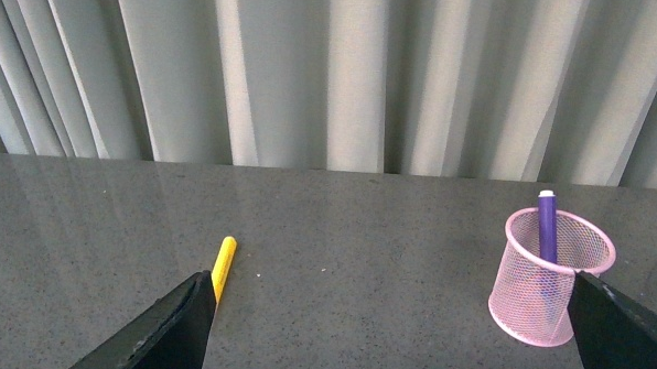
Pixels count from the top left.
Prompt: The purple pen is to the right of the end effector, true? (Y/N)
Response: Y

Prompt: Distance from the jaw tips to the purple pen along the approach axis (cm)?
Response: 26.6 centimeters

